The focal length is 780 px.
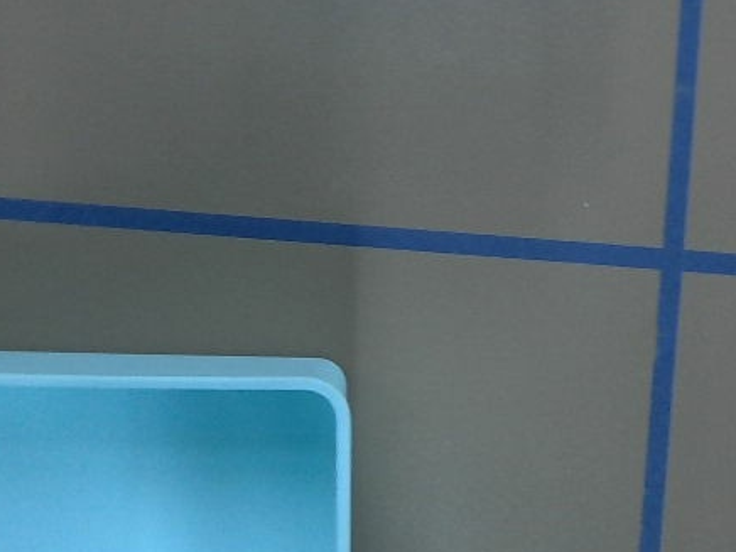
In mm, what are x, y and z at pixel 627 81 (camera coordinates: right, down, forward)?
(120, -90, 353)

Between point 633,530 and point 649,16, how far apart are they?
0.242m

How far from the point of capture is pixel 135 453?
0.369 m

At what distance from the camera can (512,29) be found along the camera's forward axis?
355 mm

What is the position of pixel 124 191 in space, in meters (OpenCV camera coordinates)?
(-0.113, -0.039, 0.368)

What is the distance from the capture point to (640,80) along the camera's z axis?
35.3 centimetres

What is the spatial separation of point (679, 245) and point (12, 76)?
0.319m

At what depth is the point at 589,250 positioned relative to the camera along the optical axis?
35.8 cm

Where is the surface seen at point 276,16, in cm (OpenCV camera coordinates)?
(-4.2, -12.0, 36.0)

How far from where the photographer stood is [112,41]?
1.196 ft

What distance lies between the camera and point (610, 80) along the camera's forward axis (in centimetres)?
35.4

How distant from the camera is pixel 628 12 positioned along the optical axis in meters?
0.352

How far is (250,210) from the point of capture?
0.366m

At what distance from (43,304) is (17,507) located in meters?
0.095

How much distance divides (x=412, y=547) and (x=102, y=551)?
0.145 meters

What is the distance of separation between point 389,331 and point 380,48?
0.432 feet

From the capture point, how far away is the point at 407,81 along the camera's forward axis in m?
0.359

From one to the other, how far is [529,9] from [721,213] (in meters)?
0.131
